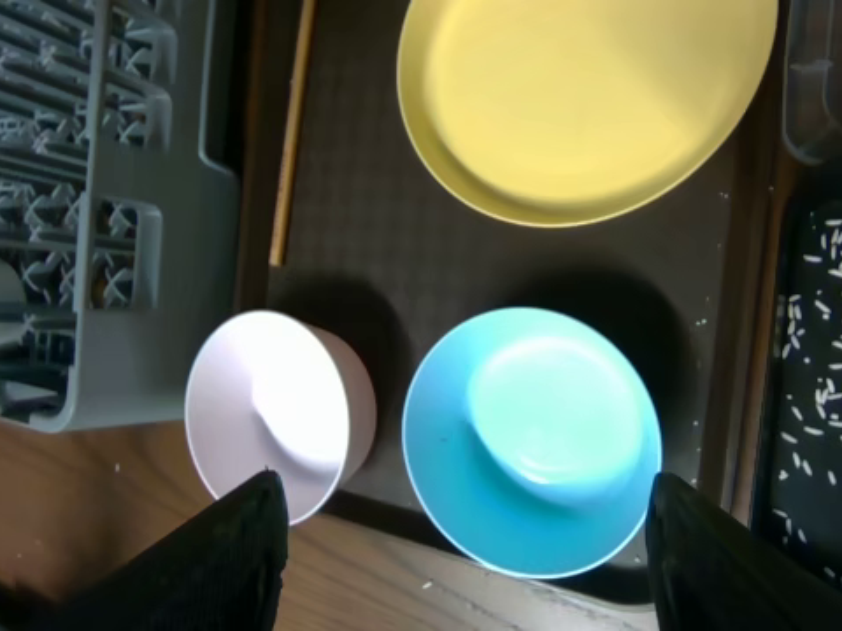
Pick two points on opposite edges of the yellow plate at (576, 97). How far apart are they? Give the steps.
Real size ≈ 17.1 cm
Edge pixels: (402, 113), (742, 113)
Size in the image = 742 − 402 = 340 px
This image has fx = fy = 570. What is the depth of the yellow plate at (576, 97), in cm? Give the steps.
Distance from the camera = focal length × real size ÷ size in the image = 570 × 17.1 ÷ 340 = 28.7 cm
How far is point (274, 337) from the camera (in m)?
0.332
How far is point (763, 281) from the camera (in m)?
0.254
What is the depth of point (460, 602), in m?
0.318
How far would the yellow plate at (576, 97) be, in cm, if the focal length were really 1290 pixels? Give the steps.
Distance from the camera = focal length × real size ÷ size in the image = 1290 × 17.1 ÷ 340 = 64.9 cm
